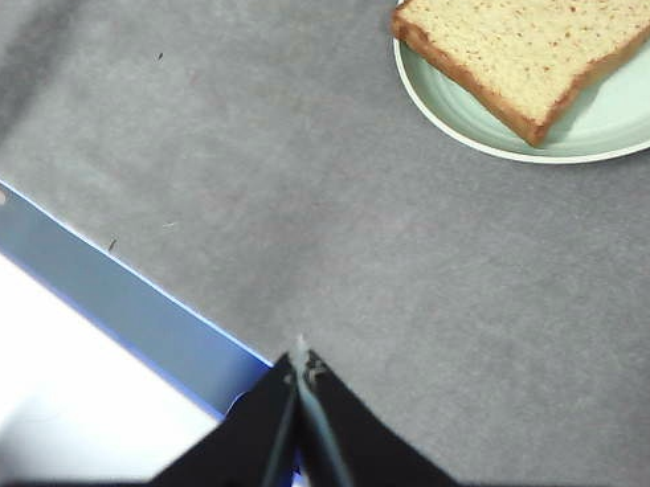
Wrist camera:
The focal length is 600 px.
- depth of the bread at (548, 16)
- 34.2 centimetres
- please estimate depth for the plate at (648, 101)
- 33.4 centimetres
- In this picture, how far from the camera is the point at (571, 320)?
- 31.0 centimetres
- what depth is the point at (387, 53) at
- 39.8 centimetres
